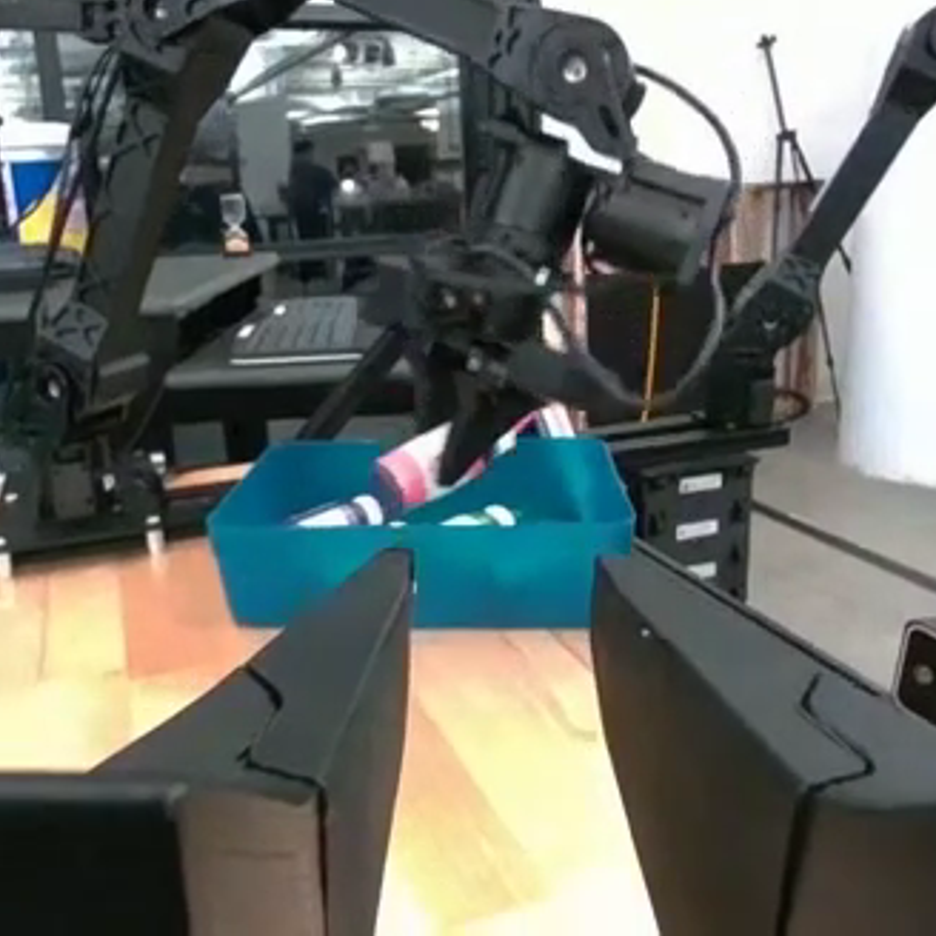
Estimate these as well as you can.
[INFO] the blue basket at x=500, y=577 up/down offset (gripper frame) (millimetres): down 212
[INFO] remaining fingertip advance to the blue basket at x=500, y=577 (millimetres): 389
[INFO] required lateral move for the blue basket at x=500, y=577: right
